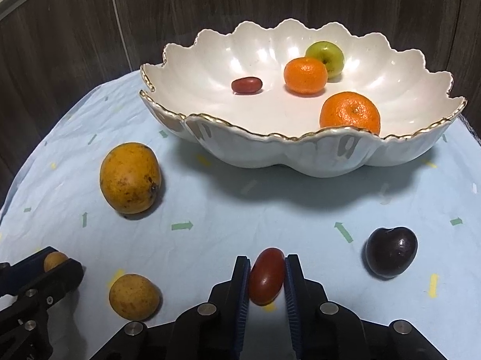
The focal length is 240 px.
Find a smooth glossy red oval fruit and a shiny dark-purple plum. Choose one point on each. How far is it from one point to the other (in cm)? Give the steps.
Smooth glossy red oval fruit: at (267, 276), depth ~ 10.9 cm
Shiny dark-purple plum: at (392, 252), depth ~ 10.8 cm
Difference across the image ~ 6.3 cm
Depth difference = 10.9 - 10.8 = 0.1 cm
Total distance = sqrt(difference across the image**2 + depth difference**2) = sqrt(6.3**2 + 0.1**2) = 6.3 cm
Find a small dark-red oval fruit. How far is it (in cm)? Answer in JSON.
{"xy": [247, 84], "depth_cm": 23.1}
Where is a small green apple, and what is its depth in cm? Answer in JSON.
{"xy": [327, 53], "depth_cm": 23.1}
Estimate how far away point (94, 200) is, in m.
0.16
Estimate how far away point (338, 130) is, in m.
0.09
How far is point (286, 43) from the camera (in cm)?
27.5
